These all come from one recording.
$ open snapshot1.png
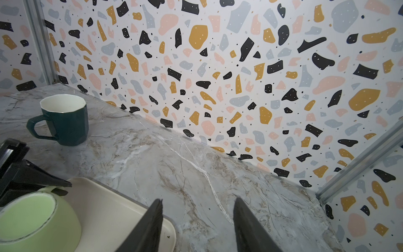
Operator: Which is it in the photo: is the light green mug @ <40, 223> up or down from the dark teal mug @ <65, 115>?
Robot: down
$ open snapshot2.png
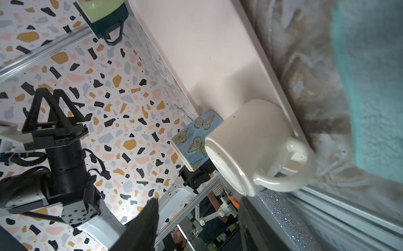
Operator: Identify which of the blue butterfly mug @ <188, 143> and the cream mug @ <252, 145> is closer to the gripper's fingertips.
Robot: the cream mug
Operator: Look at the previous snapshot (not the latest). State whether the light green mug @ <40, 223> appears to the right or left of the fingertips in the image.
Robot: left
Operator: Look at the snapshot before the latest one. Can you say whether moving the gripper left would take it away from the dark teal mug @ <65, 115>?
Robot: no
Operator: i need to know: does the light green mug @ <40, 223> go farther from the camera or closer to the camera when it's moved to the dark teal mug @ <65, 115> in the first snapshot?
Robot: farther
